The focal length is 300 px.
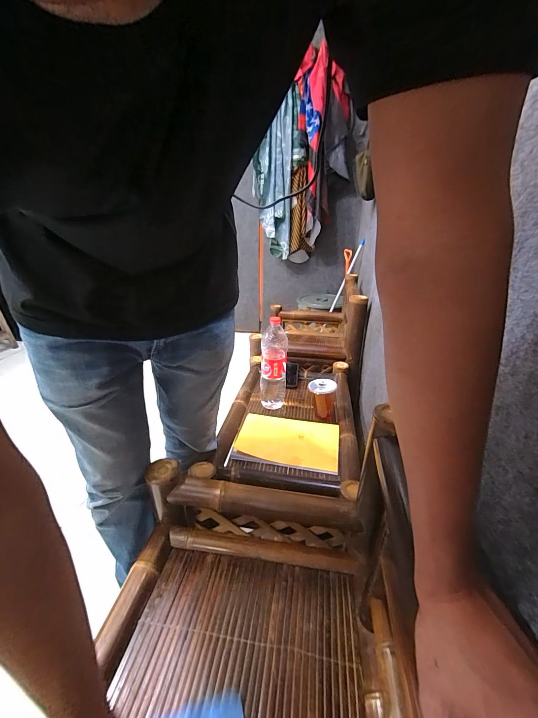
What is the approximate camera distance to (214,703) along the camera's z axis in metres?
0.43

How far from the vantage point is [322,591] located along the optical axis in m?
0.56

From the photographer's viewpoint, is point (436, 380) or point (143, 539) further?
point (143, 539)

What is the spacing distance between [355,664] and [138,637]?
14.14 inches

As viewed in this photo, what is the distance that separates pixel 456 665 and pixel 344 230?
91.48 inches

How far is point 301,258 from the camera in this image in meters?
2.31

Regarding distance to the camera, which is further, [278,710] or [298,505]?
[298,505]

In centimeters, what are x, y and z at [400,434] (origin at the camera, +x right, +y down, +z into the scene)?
(10.9, 6.2, 24.6)

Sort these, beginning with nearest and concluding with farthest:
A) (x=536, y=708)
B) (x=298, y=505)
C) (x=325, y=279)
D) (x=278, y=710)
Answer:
(x=536, y=708)
(x=278, y=710)
(x=298, y=505)
(x=325, y=279)

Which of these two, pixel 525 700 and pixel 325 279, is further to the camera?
pixel 325 279

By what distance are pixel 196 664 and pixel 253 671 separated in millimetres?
92

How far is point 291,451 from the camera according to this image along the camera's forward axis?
0.85 meters

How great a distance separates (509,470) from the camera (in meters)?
0.30

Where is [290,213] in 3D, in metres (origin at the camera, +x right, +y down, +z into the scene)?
(0.149, -0.969, 2.036)

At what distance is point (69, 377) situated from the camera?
0.50m

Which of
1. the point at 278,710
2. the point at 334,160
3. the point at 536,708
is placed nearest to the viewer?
the point at 536,708

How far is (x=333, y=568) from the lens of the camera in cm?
59.9

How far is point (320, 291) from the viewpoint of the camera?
2268 millimetres

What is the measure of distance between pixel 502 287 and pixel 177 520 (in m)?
0.73

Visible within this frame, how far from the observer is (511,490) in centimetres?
29.4

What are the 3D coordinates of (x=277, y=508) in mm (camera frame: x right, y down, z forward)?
(19, 316, 636)

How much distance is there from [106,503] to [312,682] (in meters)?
0.47

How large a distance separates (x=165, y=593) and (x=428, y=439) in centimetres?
60.3
